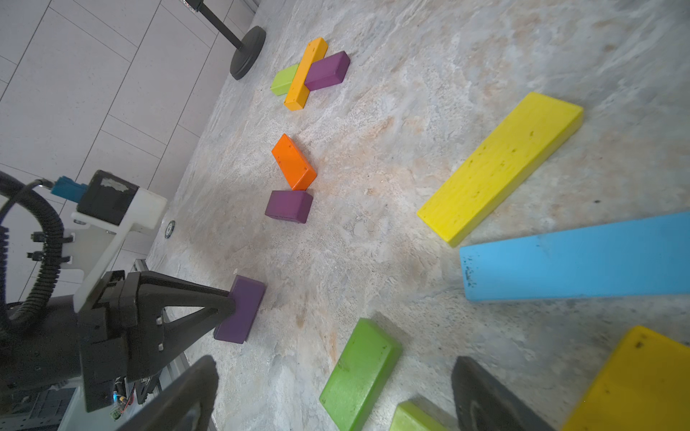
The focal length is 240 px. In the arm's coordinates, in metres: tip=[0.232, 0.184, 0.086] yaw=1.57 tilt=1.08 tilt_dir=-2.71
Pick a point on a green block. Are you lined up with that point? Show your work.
Green block: pixel (372, 351)
Spot straight below the gripper: (413, 364)
Offset right in the image ≈ -0.021 m
Offset up in the image ≈ 0.007 m
Image right, in the arm's axes = (cos(yaw), sin(yaw)) = (cos(1.57), sin(1.57)) = (0.001, 1.000)
Image up, in the arm's axes = (-sin(yaw), cos(yaw)) = (-1.000, 0.001)
Move = offset right × image right + offset up × image up = -0.021 × (0.001, 1.000) + 0.007 × (-1.000, 0.001) = (-0.007, -0.021) m
Target = tip + move = (0.232, 0.184) + (-0.007, -0.021) = (0.225, 0.163) m
Distance to move = √((-0.007)² + (-0.021)²) = 0.022 m
Lined up (within 0.02 m)? 0.022 ≥ 0.02, so no
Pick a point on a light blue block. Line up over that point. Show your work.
Light blue block: pixel (523, 270)
Spot straight below the gripper: (413, 364)
Offset right in the image ≈ 0.068 m
Offset up in the image ≈ 0.039 m
Image right, in the arm's axes = (cos(yaw), sin(yaw)) = (cos(1.57), sin(1.57)) = (0.001, 1.000)
Image up, in the arm's axes = (-sin(yaw), cos(yaw)) = (-1.000, 0.001)
Move = offset right × image right + offset up × image up = 0.068 × (0.001, 1.000) + 0.039 × (-1.000, 0.001) = (-0.039, 0.068) m
Target = tip + move = (0.232, 0.184) + (-0.039, 0.068) = (0.193, 0.252) m
Distance to move = √((-0.039)² + 0.068²) = 0.078 m
Lined up already (within 0.02 m)? 0.078 ≥ 0.02, so no
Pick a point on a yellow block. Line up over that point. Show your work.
Yellow block: pixel (544, 119)
Spot straight below the gripper: (413, 364)
Offset right in the image ≈ 0.098 m
Offset up in the image ≈ 0.113 m
Image right, in the arm's axes = (cos(yaw), sin(yaw)) = (cos(1.57), sin(1.57)) = (0.001, 1.000)
Image up, in the arm's axes = (-sin(yaw), cos(yaw)) = (-1.000, 0.001)
Move = offset right × image right + offset up × image up = 0.098 × (0.001, 1.000) + 0.113 × (-1.000, 0.001) = (-0.113, 0.098) m
Target = tip + move = (0.232, 0.184) + (-0.113, 0.098) = (0.119, 0.282) m
Distance to move = √((-0.113)² + 0.098²) = 0.150 m
Lined up already (within 0.02 m)? 0.150 ≥ 0.02, so no
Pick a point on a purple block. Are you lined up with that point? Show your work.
Purple block: pixel (329, 69)
Spot straight below the gripper: (413, 364)
Offset right in the image ≈ -0.051 m
Offset up in the image ≈ 0.291 m
Image right, in the arm's axes = (cos(yaw), sin(yaw)) = (cos(1.57), sin(1.57)) = (0.001, 1.000)
Image up, in the arm's axes = (-sin(yaw), cos(yaw)) = (-1.000, 0.001)
Move = offset right × image right + offset up × image up = -0.051 × (0.001, 1.000) + 0.291 × (-1.000, 0.001) = (-0.291, -0.051) m
Target = tip + move = (0.232, 0.184) + (-0.291, -0.051) = (-0.059, 0.133) m
Distance to move = √((-0.291)² + (-0.051)²) = 0.295 m
Lined up (within 0.02 m)? 0.295 ≥ 0.02, so no
